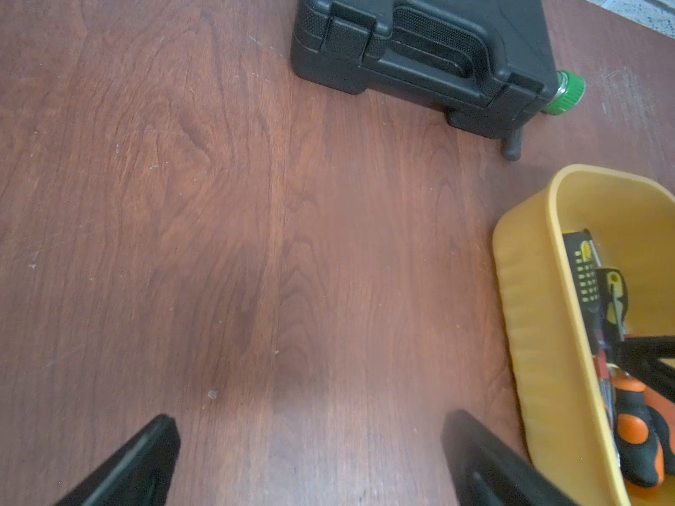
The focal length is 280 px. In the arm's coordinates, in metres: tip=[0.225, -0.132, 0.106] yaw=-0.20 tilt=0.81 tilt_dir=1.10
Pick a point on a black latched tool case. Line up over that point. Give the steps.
Black latched tool case: pixel (462, 57)
Going straight down, the gripper lands at: (275, 388)
Offset right in the picture ≈ 0.149 m
Offset up in the picture ≈ 0.252 m
Picture right, in the arm's axes = (cos(yaw), sin(yaw)) = (cos(-0.20), sin(-0.20)) = (0.980, -0.199)
Picture up, in the arm's axes = (-sin(yaw), cos(yaw)) = (0.199, 0.980)
Move = offset right × picture right + offset up × picture up = 0.149 × (0.980, -0.199) + 0.252 × (0.199, 0.980) = (0.196, 0.217) m
Target = tip + move = (0.225, -0.132) + (0.196, 0.217) = (0.421, 0.085) m
Length of the move = √(0.196² + 0.217²) = 0.292 m
Already lined up (within 0.02 m)? 0.292 ≥ 0.02, so no
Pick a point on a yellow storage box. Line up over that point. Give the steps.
Yellow storage box: pixel (642, 227)
Going straight down, the gripper lands at: (275, 388)
Offset right in the picture ≈ 0.325 m
Offset up in the picture ≈ 0.121 m
Picture right, in the arm's axes = (cos(yaw), sin(yaw)) = (cos(-0.20), sin(-0.20)) = (0.980, -0.199)
Picture up, in the arm's axes = (-sin(yaw), cos(yaw)) = (0.199, 0.980)
Move = offset right × picture right + offset up × picture up = 0.325 × (0.980, -0.199) + 0.121 × (0.199, 0.980) = (0.343, 0.054) m
Target = tip + move = (0.225, -0.132) + (0.343, 0.054) = (0.568, -0.078) m
Length of the move = √(0.343² + 0.054²) = 0.347 m
Already lined up (within 0.02 m)? 0.347 ≥ 0.02, so no
